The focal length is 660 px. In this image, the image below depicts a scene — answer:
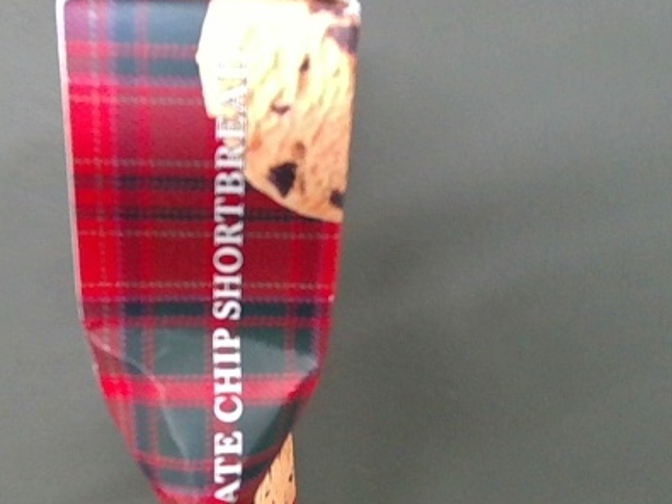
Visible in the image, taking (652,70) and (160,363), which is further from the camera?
(652,70)

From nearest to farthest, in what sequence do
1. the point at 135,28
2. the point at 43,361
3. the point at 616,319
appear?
the point at 135,28
the point at 43,361
the point at 616,319

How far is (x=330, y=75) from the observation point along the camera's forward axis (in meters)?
0.097

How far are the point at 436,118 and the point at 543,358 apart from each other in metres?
0.101

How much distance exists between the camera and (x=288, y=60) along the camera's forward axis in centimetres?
9.5

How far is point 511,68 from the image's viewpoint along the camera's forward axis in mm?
230

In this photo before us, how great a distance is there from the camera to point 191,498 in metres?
0.105

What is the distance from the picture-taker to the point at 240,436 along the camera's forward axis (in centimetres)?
10.4

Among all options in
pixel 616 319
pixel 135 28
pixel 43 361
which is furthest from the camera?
pixel 616 319

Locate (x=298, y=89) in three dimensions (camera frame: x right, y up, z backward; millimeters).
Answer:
(-6, 23, -96)

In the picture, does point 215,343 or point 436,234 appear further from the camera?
point 436,234

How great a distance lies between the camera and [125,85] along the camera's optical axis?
92 mm

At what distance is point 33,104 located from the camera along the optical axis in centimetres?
19.6

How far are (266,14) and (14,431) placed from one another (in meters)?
0.187

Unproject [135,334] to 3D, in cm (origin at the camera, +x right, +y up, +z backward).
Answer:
(-3.1, -1.3, -10.0)

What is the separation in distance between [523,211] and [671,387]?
99 mm

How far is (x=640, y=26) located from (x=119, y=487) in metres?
0.242

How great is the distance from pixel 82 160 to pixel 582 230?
0.200m

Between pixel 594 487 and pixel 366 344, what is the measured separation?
11.8cm

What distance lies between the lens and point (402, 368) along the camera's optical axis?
0.809 ft

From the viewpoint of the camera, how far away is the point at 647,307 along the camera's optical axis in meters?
0.263

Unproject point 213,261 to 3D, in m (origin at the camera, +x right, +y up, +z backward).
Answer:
(-0.019, -0.001, -0.099)

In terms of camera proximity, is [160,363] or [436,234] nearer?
[160,363]
